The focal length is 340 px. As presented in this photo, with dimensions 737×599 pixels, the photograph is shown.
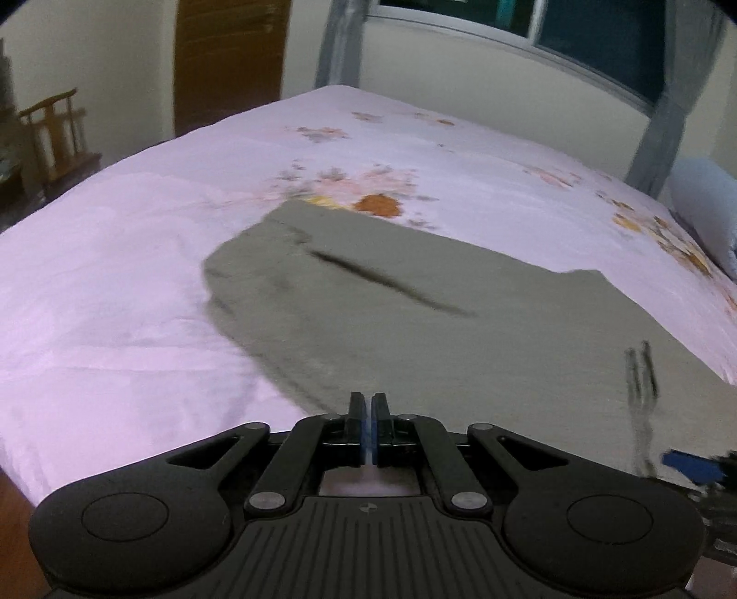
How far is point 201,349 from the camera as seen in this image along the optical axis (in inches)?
7.82

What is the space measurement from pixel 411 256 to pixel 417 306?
0.050 metres

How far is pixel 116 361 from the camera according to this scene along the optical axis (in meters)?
0.176

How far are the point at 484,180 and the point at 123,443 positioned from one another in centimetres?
60.3

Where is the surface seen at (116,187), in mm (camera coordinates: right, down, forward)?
(-328, -174, 332)

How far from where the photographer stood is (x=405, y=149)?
590mm

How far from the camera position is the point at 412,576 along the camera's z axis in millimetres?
43

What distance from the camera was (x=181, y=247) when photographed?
0.891ft

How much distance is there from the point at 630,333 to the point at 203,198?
475 millimetres

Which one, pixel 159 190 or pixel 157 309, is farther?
pixel 159 190

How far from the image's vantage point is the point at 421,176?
1.612 ft

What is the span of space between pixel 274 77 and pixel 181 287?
1.808 meters

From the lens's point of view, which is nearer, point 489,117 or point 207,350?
point 207,350

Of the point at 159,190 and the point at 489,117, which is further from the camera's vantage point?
the point at 489,117

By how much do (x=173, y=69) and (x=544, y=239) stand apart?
7.654 feet

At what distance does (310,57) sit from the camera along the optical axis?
4.472ft

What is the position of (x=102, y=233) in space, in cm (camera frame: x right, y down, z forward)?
(-27.2, -9.0, 26.5)

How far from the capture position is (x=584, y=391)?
0.690ft

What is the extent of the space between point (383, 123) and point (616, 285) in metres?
0.655

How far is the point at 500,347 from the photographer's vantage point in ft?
0.747

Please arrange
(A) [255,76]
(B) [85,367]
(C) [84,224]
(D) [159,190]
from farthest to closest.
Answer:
1. (A) [255,76]
2. (D) [159,190]
3. (C) [84,224]
4. (B) [85,367]

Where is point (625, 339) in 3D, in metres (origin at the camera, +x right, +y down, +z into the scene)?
(0.237, 0.016, 0.253)

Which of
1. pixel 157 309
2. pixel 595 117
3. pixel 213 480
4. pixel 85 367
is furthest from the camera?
pixel 595 117
